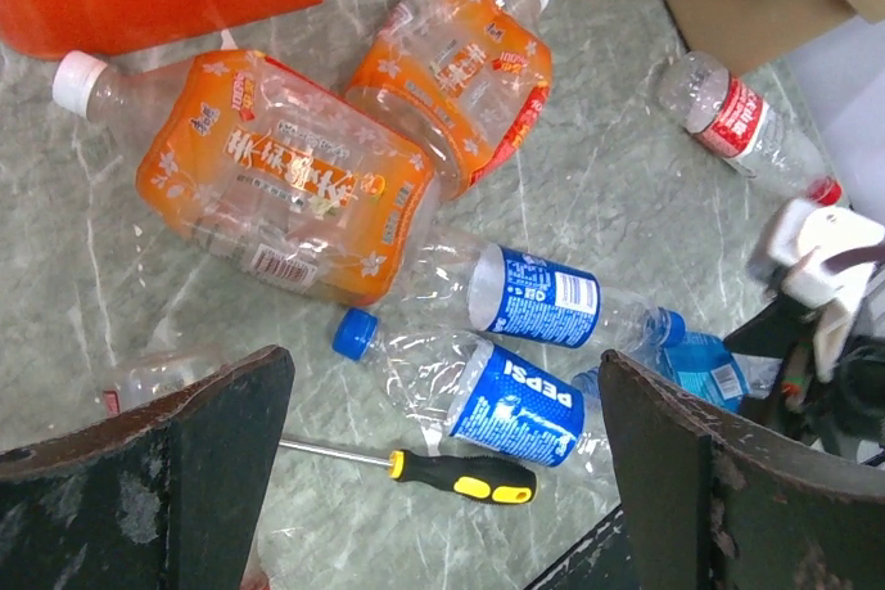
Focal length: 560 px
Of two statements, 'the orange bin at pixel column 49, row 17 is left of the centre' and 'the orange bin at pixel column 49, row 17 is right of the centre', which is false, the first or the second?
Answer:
the second
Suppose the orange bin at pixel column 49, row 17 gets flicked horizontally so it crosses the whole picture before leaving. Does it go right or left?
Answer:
right
